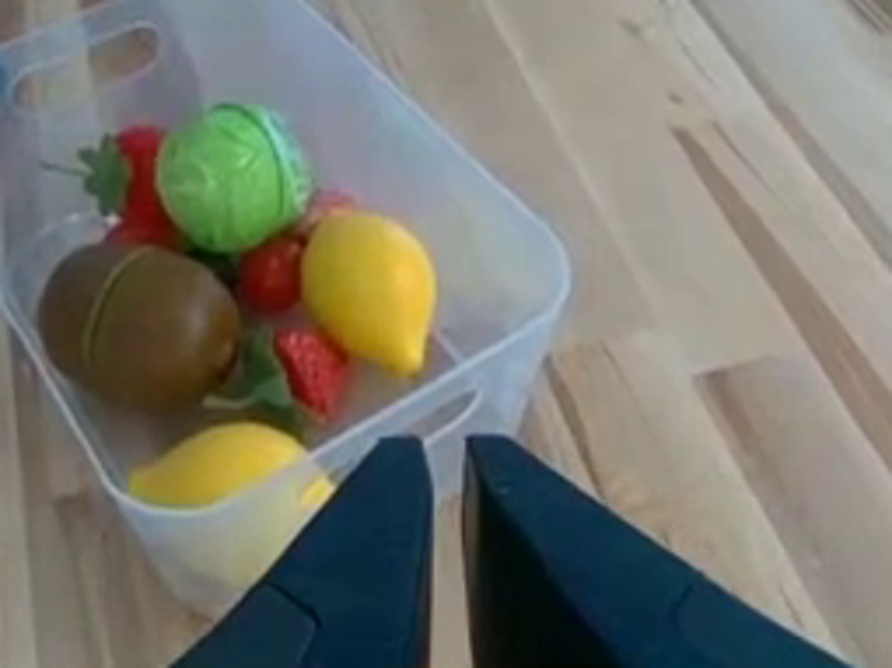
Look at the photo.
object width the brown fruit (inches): 2.6
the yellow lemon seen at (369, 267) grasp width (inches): 1.7
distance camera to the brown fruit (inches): 13.9
